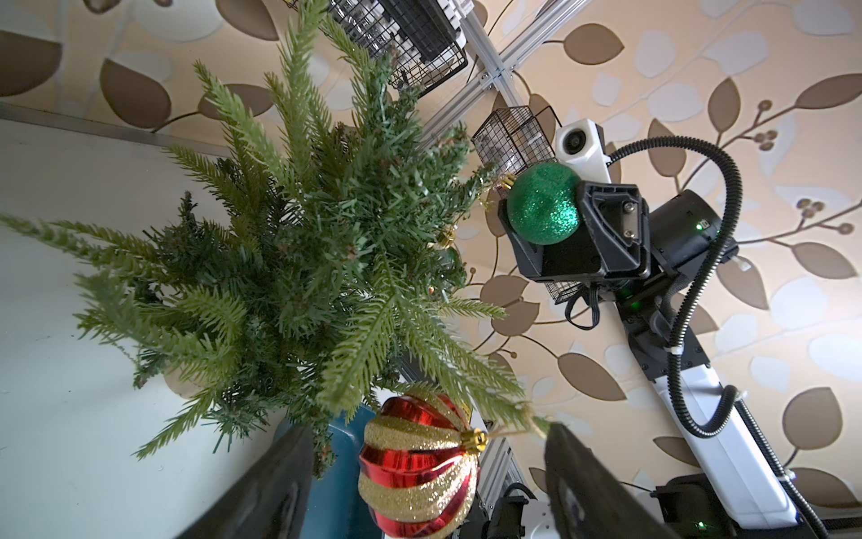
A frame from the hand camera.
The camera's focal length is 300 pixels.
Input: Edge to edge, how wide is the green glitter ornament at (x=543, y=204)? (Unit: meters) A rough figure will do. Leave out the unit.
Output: 0.05
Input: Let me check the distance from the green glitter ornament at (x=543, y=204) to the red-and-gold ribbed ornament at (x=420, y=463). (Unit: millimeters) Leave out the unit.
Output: 183
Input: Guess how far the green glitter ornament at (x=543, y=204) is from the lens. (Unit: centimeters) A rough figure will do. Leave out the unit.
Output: 23
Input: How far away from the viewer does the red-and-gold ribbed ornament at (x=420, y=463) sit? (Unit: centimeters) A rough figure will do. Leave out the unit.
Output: 16
